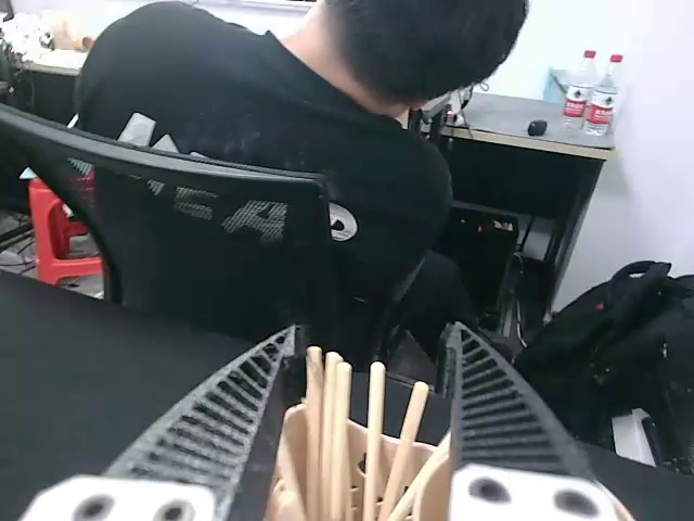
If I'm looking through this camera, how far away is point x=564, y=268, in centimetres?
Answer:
Around 140.9 cm.
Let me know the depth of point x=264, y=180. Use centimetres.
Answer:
Around 45.9 cm.
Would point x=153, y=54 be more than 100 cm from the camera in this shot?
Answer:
no
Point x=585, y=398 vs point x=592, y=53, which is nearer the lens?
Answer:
Point x=585, y=398 is the nearer one.
